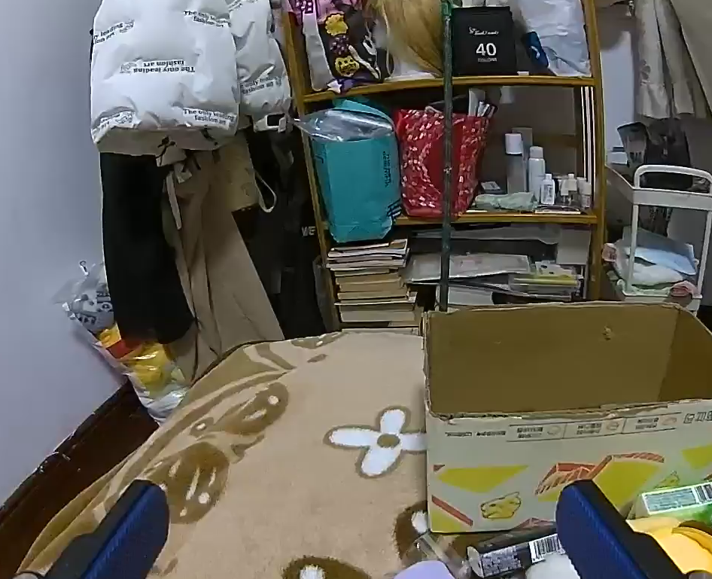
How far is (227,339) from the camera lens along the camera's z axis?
1199mm

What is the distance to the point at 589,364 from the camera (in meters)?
0.383

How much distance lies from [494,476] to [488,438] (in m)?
0.034

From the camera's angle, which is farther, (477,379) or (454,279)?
(454,279)

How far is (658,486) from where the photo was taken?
10.20 inches

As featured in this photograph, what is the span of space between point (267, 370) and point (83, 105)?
40.44 inches

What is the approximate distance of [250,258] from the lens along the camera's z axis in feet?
3.885

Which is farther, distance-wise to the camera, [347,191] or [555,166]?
[555,166]

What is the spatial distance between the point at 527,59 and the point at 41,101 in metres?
1.204

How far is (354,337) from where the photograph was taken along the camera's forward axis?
0.608 meters

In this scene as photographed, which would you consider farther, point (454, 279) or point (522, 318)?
point (454, 279)

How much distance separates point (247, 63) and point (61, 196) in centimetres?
59.6

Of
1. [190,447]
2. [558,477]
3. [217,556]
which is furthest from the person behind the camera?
[190,447]

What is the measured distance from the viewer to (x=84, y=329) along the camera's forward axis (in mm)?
1095

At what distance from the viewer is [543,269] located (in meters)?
1.107

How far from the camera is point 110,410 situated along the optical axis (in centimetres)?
117.3

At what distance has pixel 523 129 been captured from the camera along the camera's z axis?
108.2 centimetres

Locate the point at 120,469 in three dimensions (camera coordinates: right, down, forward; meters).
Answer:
(-0.267, 0.193, 0.444)

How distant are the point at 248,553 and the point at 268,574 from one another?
2.8cm

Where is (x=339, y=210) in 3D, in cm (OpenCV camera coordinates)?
(-4.0, -18.6, 108.0)

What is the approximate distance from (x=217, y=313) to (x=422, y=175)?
0.615 meters

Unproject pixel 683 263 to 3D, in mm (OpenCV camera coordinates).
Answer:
(733, -83, 860)

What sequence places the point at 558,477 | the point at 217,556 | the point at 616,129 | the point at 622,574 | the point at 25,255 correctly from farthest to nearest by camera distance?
the point at 616,129
the point at 25,255
the point at 217,556
the point at 558,477
the point at 622,574
